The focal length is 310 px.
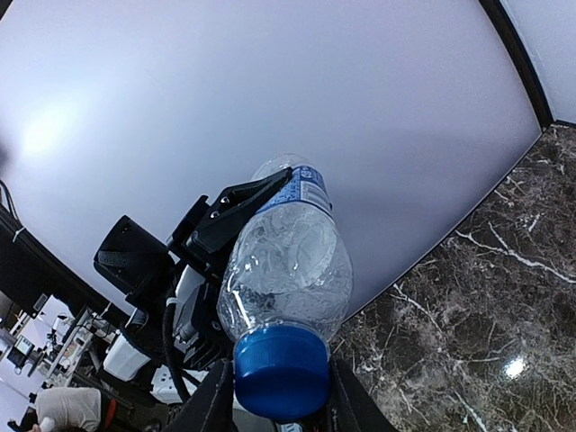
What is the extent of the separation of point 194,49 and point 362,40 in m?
0.271

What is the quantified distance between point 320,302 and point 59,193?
574 mm

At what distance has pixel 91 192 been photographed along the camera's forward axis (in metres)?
0.489

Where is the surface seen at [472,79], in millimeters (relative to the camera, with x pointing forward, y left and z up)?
(476, -372, 265)

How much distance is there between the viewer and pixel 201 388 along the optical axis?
0.073 metres

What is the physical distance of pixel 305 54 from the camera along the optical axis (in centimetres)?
44.2

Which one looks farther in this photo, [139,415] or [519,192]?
[139,415]

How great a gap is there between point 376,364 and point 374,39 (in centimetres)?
54.7

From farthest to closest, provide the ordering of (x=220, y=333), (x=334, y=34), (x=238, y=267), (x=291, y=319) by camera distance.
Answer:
(x=334, y=34), (x=220, y=333), (x=238, y=267), (x=291, y=319)

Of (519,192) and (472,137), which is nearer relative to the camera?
(519,192)

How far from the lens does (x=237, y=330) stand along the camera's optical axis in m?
0.106

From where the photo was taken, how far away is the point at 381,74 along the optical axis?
46.4 centimetres

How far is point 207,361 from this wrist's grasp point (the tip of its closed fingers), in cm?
8.1

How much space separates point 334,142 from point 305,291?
0.425 m

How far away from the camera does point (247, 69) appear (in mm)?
443

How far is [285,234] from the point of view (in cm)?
13.4

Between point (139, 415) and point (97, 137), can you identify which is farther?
point (139, 415)

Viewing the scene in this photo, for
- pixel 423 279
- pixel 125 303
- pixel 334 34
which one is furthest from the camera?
pixel 125 303

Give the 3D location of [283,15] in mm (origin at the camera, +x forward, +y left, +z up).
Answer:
(414, -5, 316)

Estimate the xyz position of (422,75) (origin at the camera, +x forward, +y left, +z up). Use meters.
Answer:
(0.468, -0.254, 0.252)

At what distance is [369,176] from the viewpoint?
1.735ft

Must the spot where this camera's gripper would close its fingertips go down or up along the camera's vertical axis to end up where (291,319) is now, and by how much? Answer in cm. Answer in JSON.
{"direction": "up", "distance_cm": 1.8}

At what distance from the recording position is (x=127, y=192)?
1.631 ft

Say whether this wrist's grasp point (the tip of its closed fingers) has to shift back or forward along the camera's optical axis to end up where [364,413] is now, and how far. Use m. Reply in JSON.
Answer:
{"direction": "back", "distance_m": 0.032}

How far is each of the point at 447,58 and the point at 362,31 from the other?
176 millimetres

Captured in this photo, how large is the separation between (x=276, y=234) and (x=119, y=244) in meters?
0.191

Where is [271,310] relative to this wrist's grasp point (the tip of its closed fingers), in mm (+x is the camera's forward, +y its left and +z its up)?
(9, 3, 20)
